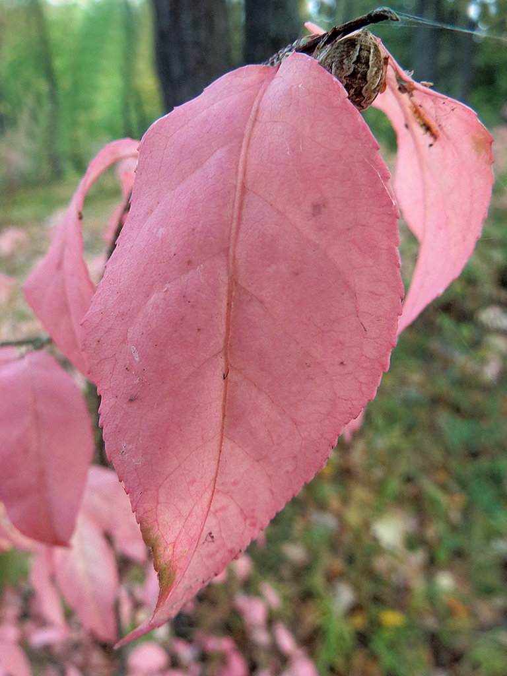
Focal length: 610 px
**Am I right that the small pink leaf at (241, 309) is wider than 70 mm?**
no

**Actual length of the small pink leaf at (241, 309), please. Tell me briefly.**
Estimated 68 mm.

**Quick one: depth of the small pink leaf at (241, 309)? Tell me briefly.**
Maybe 71 mm.

